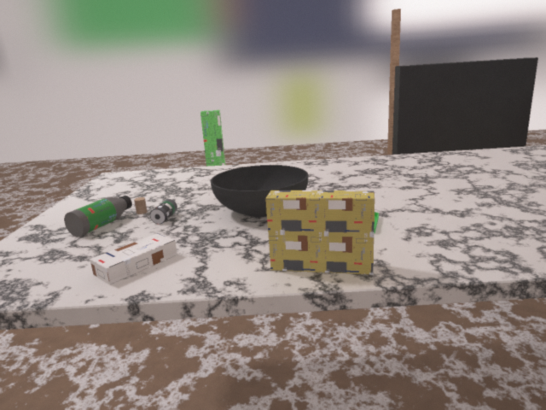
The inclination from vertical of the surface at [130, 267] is 0 deg.
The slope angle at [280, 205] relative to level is 90 deg.
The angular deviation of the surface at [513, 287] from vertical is 0 deg.
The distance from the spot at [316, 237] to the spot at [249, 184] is 379 millimeters.
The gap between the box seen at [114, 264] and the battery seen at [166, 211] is 111 millimeters.
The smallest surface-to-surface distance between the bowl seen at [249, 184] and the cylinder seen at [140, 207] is 156 millimeters.
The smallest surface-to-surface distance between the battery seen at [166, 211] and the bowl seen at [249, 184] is 87 millimeters.
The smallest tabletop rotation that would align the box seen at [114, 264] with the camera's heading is 43 deg.
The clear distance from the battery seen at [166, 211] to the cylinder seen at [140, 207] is 43 millimeters.
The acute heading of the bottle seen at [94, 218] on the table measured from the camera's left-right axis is 64 deg.
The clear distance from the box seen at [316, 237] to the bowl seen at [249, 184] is 134 millimeters.
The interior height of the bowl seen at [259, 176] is 70 millimeters.
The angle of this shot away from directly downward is 71 deg.
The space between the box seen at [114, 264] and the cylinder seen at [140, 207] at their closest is 198 millimeters.
